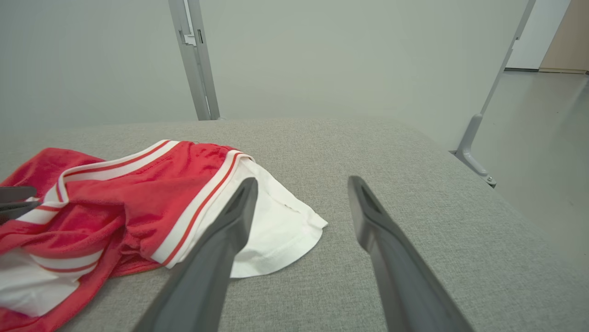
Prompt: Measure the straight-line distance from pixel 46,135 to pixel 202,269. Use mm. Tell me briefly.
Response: distance from pixel 46,135 to pixel 202,269 is roughly 531 mm

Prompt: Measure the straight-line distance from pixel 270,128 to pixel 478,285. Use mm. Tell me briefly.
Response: distance from pixel 270,128 to pixel 478,285 is roughly 346 mm

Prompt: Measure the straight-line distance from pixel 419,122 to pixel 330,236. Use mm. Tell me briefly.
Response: distance from pixel 419,122 to pixel 330,236 is roughly 843 mm

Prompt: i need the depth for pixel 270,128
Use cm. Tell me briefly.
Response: Pixel 270,128 is at a depth of 41.2 cm.

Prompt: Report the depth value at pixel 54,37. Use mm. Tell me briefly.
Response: In camera coordinates, pixel 54,37 has a depth of 566 mm.

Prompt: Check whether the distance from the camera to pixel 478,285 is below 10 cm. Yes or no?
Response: no

